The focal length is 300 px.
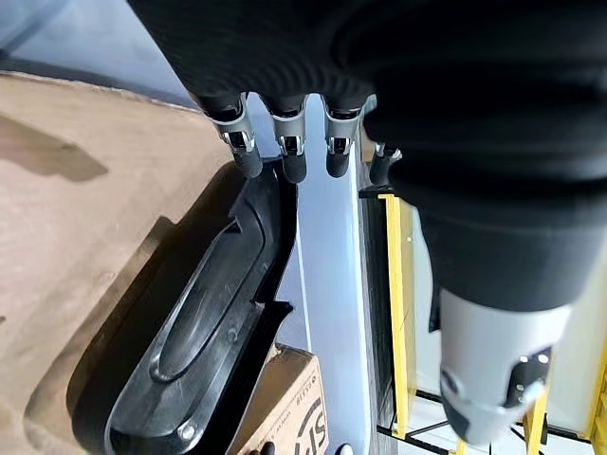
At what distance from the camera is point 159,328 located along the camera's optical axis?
211 mm

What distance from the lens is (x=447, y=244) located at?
64 mm

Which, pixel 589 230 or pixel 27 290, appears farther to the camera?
pixel 27 290

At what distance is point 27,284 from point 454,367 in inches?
9.30

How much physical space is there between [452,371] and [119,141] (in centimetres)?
26.7

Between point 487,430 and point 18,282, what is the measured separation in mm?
246

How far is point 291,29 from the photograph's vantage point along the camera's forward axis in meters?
0.061

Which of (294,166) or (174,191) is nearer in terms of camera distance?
(294,166)

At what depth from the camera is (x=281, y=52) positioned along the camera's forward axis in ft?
0.220

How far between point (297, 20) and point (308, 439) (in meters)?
0.437

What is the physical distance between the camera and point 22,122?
178 mm

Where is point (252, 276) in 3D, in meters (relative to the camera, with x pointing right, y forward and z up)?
(-0.065, 0.335, -0.036)

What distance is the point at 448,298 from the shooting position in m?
0.071

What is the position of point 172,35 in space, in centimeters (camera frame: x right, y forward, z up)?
(-3.2, 7.0, 4.9)

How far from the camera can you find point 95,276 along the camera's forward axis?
0.218 metres

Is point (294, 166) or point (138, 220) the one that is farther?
point (138, 220)

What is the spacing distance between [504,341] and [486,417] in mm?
26

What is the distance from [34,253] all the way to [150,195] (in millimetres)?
92

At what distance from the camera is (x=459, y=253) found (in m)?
0.062

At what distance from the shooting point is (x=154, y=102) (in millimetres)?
258

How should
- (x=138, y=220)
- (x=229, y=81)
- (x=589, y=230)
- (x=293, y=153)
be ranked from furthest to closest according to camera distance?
1. (x=138, y=220)
2. (x=293, y=153)
3. (x=229, y=81)
4. (x=589, y=230)

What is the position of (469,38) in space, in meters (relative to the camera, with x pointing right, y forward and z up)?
(0.024, 0.044, 0.031)

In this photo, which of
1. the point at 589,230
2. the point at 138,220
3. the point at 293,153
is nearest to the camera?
the point at 589,230
